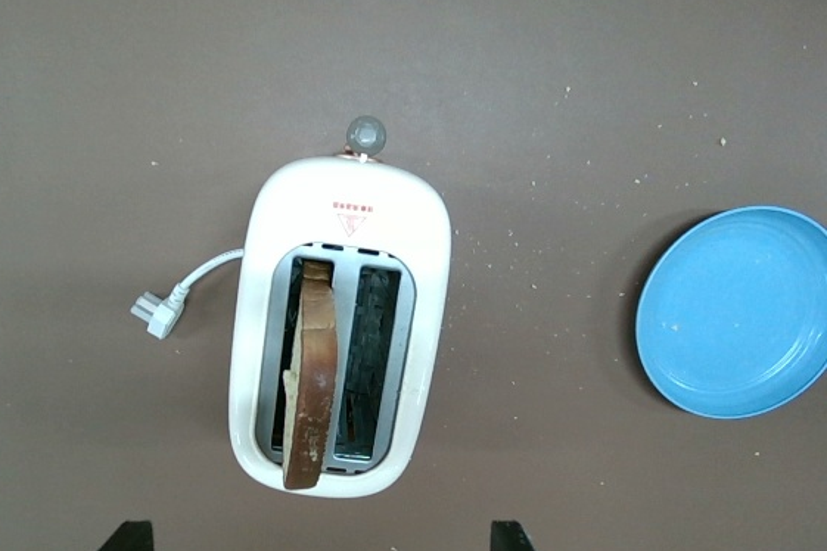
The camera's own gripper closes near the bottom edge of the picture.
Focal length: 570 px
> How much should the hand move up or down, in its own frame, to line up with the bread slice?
0.8 inches up
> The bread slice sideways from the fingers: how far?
0.6 inches to the left
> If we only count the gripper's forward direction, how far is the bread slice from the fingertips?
4.8 inches
